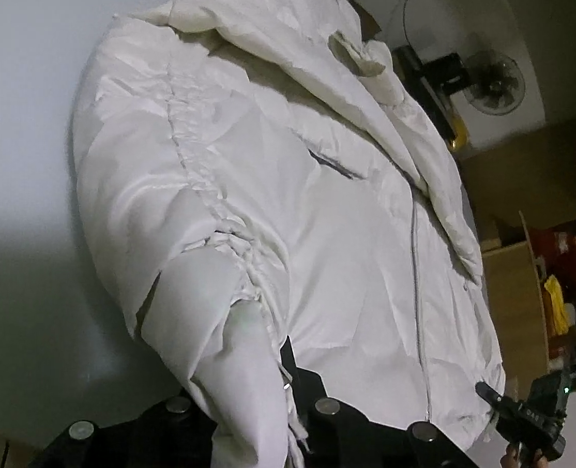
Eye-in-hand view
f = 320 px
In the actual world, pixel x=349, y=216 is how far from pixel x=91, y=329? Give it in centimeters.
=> 18.1 centimeters.
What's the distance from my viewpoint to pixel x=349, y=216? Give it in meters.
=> 0.229 meters.
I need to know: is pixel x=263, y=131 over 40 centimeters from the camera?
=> No.
